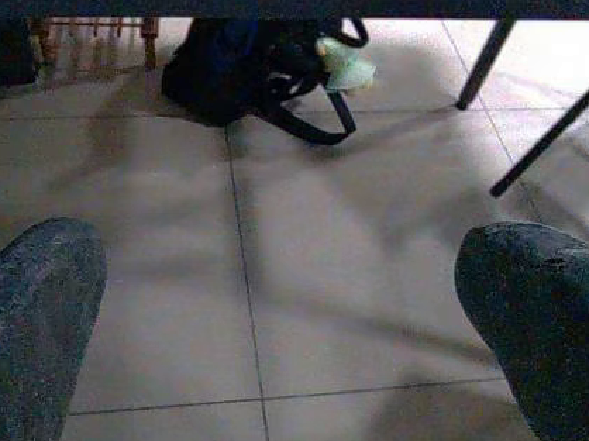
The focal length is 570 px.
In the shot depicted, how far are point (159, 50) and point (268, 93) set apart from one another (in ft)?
0.939

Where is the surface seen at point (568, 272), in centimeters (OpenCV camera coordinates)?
(3.6, 0.7, 7.9)

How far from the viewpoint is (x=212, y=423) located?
790mm

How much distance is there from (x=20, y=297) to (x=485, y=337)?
0.075 metres

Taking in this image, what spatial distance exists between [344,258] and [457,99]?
19.49 inches

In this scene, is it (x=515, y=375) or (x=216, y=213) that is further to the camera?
(x=216, y=213)

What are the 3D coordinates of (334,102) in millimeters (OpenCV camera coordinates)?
(75, -227, 1096)

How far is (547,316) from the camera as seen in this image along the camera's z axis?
0.081 meters

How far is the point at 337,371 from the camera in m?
0.864

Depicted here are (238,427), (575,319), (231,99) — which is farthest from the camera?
(231,99)

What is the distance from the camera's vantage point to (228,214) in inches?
37.71

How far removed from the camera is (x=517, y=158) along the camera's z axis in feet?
3.847

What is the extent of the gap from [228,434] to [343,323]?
243mm

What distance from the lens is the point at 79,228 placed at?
92 millimetres

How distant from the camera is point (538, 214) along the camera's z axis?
1.098 metres

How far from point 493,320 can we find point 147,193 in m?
0.899

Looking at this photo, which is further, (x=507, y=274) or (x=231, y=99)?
(x=231, y=99)

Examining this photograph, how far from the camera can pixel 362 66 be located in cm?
105.3

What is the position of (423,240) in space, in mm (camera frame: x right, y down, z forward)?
(220, 34, 1012)

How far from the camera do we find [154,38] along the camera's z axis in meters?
1.148

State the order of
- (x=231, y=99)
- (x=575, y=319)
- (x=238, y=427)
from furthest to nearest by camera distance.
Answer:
(x=231, y=99) → (x=238, y=427) → (x=575, y=319)

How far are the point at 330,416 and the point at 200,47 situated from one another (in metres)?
0.670
